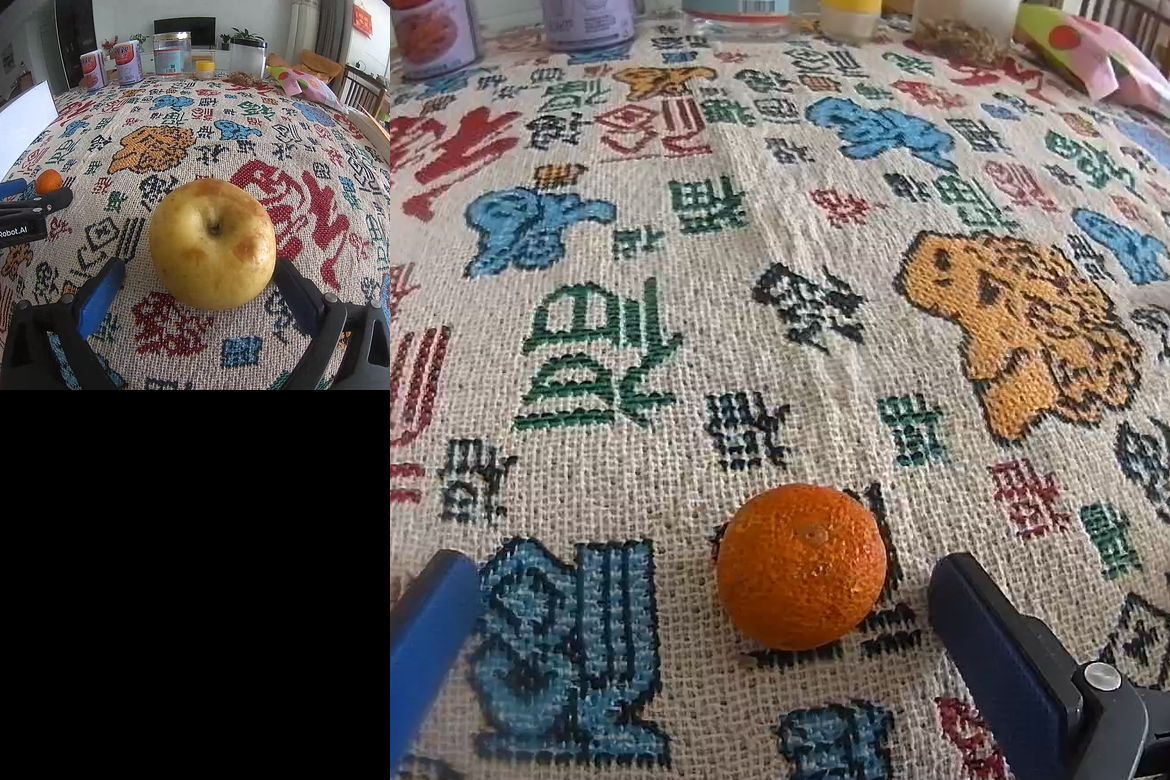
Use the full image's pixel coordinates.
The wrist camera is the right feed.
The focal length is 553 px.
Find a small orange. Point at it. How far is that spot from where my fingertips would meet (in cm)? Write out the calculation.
Where the fingertips would meet: pixel (697, 546), depth ≈ 13.1 cm
Small orange: pixel (801, 567), depth ≈ 9.1 cm
Ahead = object depth − fingertip depth = 9.1 − 13.1 = -4.0 cm
Right of the fingertips ≈ 1.8 cm
Down from the fingertips ≈ -0.6 cm
Distance = √(ahead² + right² + down²) = √((-4.0)² + 1.8² + (-0.6)²) = 4.4 cm
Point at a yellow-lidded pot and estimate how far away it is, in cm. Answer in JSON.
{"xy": [851, 8], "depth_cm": 31.3}
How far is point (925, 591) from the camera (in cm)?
10.9
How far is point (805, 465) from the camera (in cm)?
12.9
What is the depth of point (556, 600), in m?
0.110
